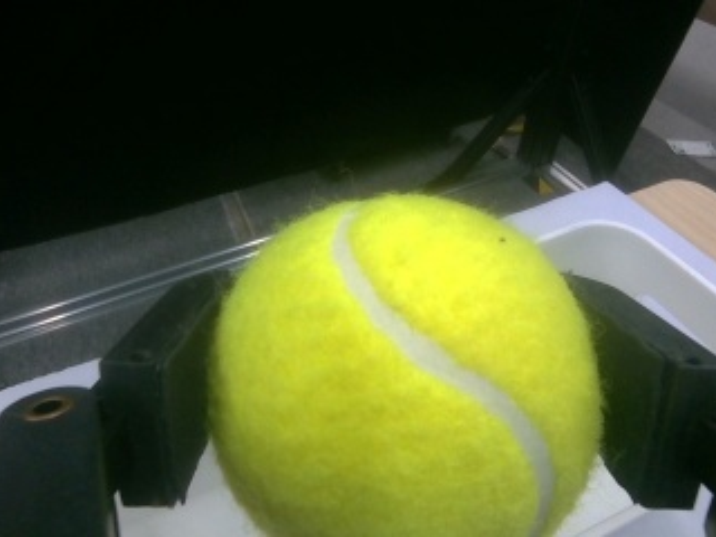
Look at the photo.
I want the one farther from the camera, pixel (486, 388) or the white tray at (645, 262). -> The white tray at (645, 262).
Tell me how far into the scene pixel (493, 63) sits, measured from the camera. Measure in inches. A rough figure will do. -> 48 inches.
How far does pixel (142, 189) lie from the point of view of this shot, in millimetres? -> 1056 millimetres.
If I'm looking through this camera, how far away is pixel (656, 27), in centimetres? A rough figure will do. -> 106 centimetres.
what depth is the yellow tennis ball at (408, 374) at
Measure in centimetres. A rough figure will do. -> 6 centimetres.
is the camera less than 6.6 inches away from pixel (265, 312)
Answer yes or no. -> Yes.
